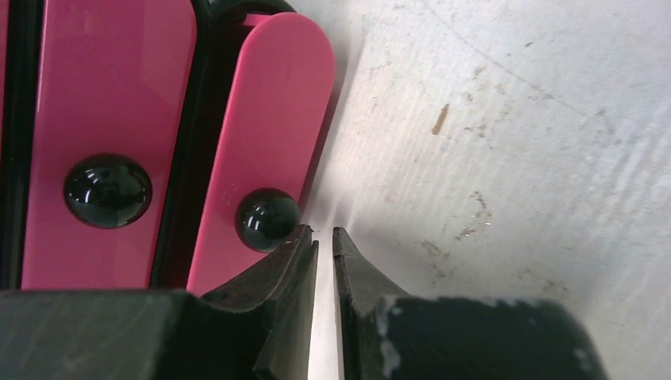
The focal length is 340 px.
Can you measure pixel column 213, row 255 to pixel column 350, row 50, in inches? 4.9
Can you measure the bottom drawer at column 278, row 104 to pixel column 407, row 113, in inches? 2.3
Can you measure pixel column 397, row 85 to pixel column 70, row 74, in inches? 5.0
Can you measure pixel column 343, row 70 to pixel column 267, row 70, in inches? 1.8
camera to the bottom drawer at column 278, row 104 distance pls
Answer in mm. 155
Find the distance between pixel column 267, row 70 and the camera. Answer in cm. 14.7
